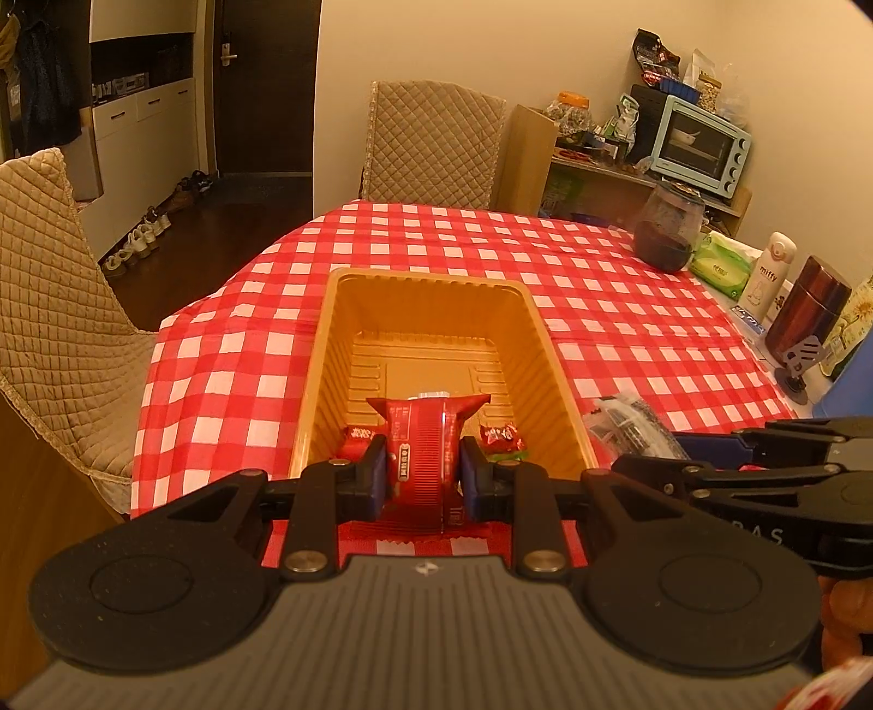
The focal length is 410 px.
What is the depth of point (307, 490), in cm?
8.6
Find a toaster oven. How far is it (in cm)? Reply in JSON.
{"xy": [701, 145], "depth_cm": 111.1}
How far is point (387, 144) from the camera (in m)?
1.158
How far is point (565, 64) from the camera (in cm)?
117.8
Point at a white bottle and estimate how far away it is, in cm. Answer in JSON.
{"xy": [767, 279], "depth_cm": 54.8}
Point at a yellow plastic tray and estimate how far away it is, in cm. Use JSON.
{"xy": [328, 350], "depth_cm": 33.4}
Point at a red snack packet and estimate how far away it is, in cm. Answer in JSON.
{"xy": [423, 443], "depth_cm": 13.7}
